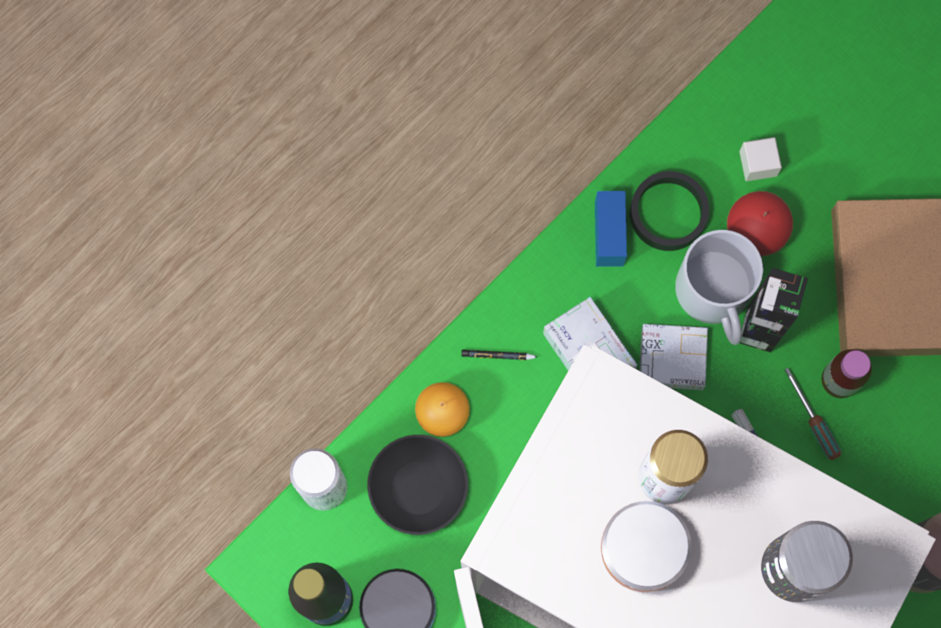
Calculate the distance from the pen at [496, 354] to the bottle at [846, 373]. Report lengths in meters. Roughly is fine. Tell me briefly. ~0.4 metres
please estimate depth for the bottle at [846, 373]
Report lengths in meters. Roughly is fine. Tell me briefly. About 2.0 metres.
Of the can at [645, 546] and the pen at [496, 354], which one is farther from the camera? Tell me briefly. The pen sits farther back.
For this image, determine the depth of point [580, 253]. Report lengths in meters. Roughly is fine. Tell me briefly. I'd say 2.2 metres.
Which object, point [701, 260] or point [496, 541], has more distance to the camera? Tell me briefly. point [701, 260]
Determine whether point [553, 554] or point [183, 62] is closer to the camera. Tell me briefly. Point [553, 554] is closer to the camera.
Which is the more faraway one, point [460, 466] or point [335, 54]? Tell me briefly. Probably point [335, 54].
